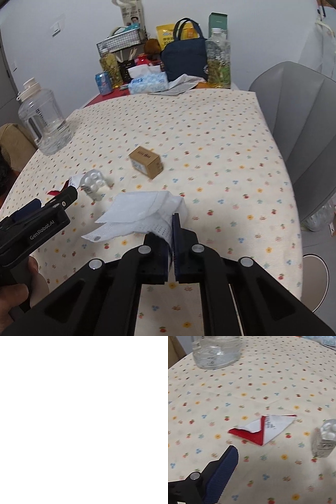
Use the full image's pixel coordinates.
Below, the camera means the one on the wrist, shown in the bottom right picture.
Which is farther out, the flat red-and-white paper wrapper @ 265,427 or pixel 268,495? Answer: the flat red-and-white paper wrapper @ 265,427
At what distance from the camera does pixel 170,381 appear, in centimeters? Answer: roughly 27.6 cm
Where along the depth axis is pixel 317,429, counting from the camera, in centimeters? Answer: roughly 18.6 cm
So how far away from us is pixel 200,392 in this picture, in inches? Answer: roughly 9.7 in
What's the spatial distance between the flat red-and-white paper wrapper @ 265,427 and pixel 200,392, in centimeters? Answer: roughly 14.2 cm
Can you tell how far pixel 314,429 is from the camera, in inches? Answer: roughly 7.3 in
